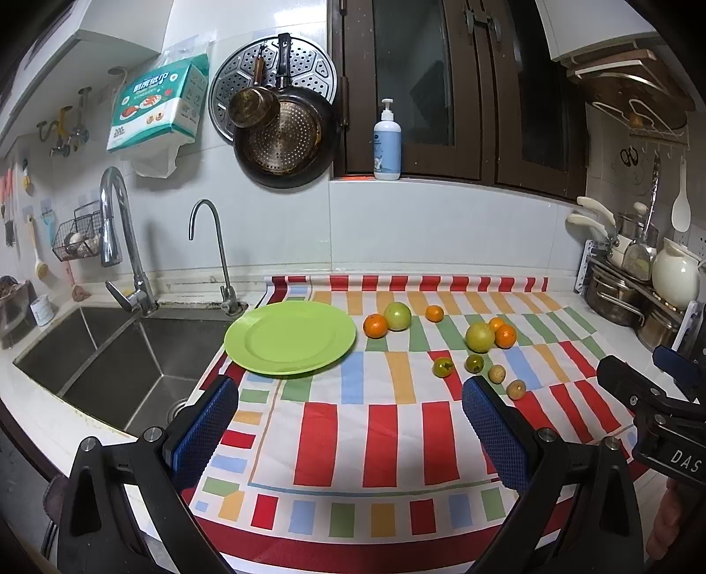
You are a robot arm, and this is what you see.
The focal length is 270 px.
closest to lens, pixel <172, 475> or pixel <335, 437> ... pixel <172, 475>
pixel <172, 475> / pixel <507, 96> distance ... 84.1 cm
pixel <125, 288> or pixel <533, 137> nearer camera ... pixel <533, 137>
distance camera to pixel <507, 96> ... 46.1 cm
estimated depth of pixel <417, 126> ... 54.0 cm
